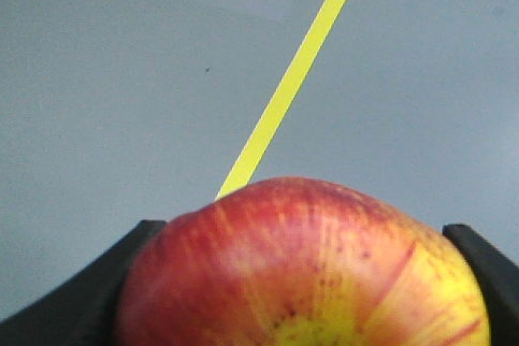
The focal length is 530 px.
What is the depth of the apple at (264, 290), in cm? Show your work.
Actual size ≈ 6.2 cm
Edge pixels: (123, 290), (478, 290)
Size in pixels = 478 - 123 = 355 px
Distance = focal length * actual size / size in pixels = 530 * 6.2 / 355 = 9.3 cm
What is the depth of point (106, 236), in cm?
124.6
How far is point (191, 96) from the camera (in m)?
1.411
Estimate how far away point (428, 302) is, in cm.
8.9
